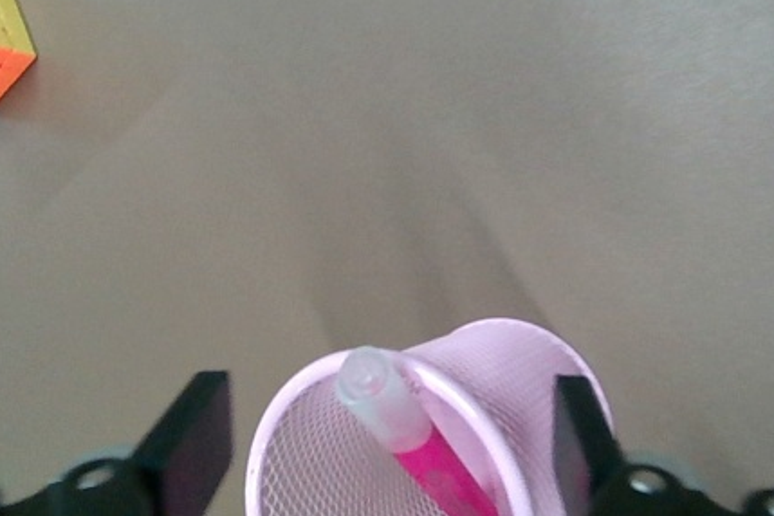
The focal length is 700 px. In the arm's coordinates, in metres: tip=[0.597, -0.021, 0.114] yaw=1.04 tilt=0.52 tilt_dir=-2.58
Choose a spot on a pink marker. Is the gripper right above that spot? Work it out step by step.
Pink marker: at (376, 392)
Where the gripper would land: (438, 408)
Offset right in the picture ≈ -0.007 m
Offset up in the picture ≈ 0.008 m
Picture right, in the arm's axes = (cos(yaw), sin(yaw)) = (cos(1.04), sin(1.04)) = (0.506, 0.862)
Picture up, in the arm's axes = (-sin(yaw), cos(yaw)) = (-0.862, 0.506)
Move = offset right × picture right + offset up × picture up = -0.007 × (0.506, 0.862) + 0.008 × (-0.862, 0.506) = (-0.010, -0.002) m
Goal = tip + move = (0.597, -0.021) + (-0.010, -0.002) = (0.587, -0.023) m
Distance to move = √((-0.010)² + (-0.002)²) = 0.010 m
Lined up (within 0.02 m)? 0.010 < 0.02, so yes
